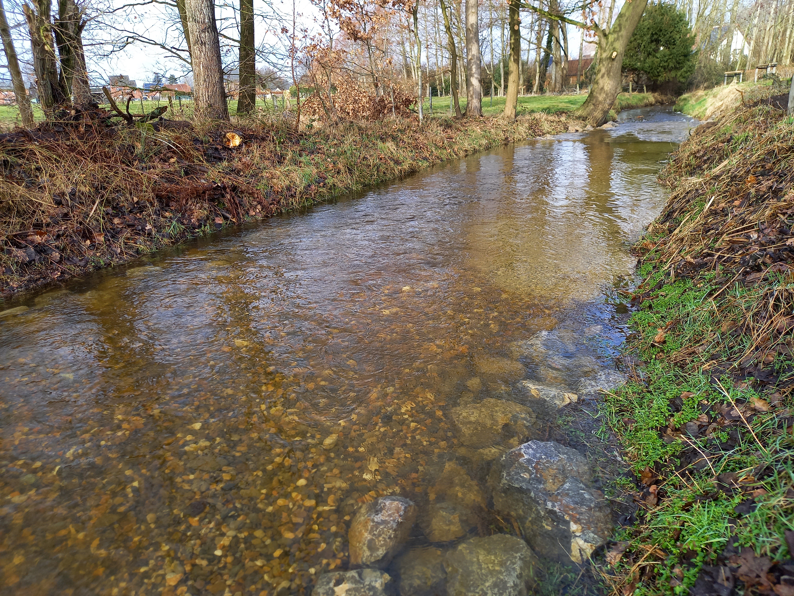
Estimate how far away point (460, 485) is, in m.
2.51
